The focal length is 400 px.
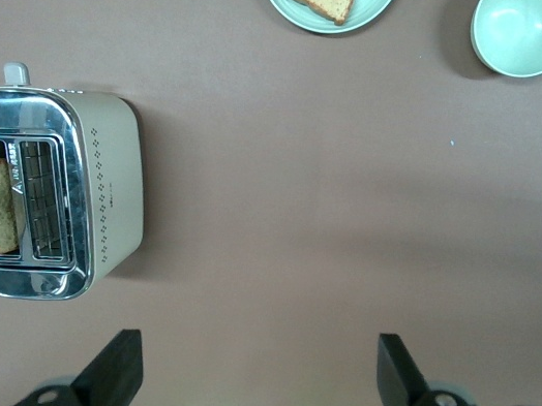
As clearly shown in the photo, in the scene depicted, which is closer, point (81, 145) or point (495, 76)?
point (81, 145)

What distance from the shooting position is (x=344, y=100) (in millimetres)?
582

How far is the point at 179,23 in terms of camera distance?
0.57 metres

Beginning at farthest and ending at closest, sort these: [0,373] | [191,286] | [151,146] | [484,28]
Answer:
[0,373] → [191,286] → [151,146] → [484,28]

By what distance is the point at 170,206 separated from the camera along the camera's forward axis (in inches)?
25.14

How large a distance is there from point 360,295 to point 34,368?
1.943ft

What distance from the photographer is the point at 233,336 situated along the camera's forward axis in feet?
2.24

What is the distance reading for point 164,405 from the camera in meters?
0.72

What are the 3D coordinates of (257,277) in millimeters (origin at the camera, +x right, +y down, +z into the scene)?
(-22, 121, 655)

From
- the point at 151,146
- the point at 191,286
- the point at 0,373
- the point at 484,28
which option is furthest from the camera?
the point at 0,373

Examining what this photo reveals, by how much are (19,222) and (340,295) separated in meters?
0.46

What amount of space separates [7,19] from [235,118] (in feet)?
1.18

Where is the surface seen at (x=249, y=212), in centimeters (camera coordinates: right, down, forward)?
(-3.3, 1.5, 63.1)

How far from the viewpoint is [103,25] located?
0.58 m

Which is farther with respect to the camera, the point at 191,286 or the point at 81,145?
the point at 191,286

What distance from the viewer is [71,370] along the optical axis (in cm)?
72.2

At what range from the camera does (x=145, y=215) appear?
645 millimetres

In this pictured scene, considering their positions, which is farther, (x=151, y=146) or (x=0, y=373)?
(x=0, y=373)

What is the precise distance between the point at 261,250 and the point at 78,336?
362mm

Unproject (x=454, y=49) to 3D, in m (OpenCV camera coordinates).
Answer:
(0.259, -0.218, 0.553)

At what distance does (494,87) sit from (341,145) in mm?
232

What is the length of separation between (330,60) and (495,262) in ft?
1.33

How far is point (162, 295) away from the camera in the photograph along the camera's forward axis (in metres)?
0.68
